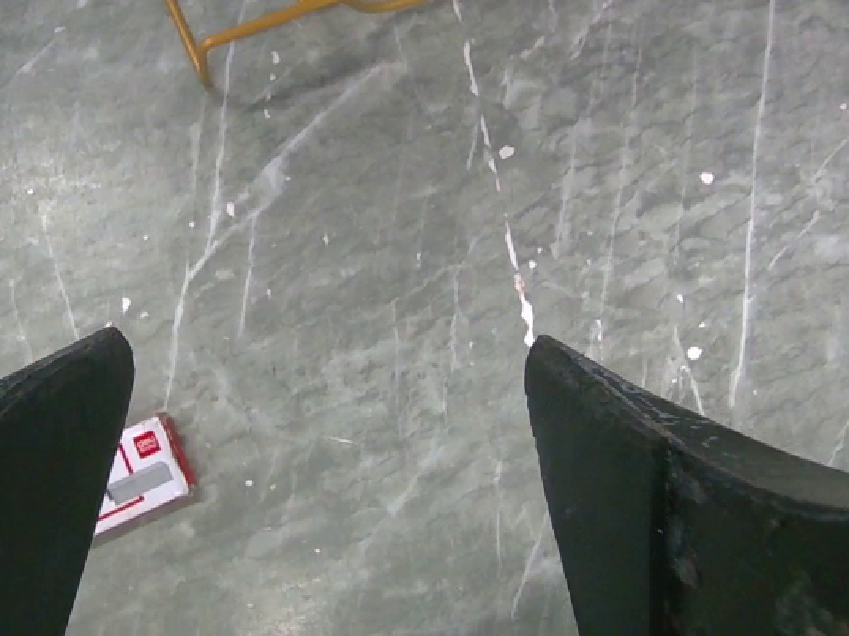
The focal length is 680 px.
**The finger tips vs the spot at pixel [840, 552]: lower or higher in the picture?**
Higher

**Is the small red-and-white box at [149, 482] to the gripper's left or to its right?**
Left

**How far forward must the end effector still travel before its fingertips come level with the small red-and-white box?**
31 mm

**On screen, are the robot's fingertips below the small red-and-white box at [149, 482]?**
No

